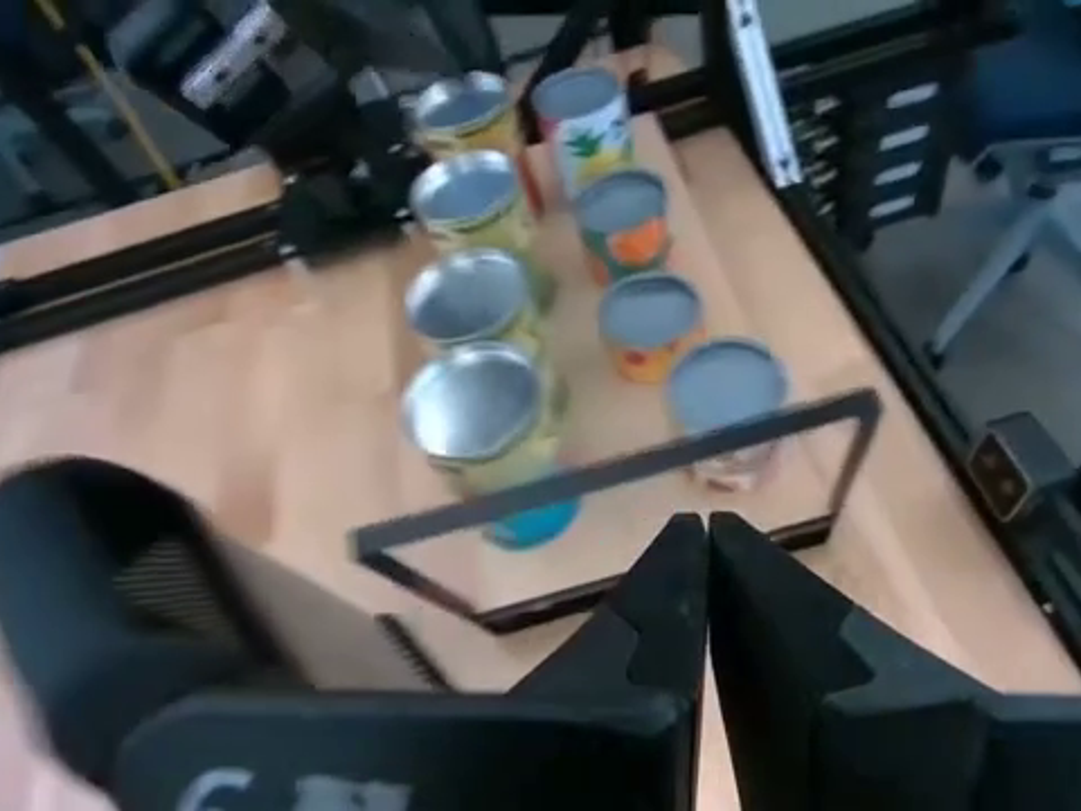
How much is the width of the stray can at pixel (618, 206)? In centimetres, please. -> 5.4 cm
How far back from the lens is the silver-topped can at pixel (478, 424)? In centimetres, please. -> 33.6 cm
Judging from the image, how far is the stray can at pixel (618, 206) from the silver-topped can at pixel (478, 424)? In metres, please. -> 0.201 m
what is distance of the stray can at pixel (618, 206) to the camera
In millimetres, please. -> 468 mm
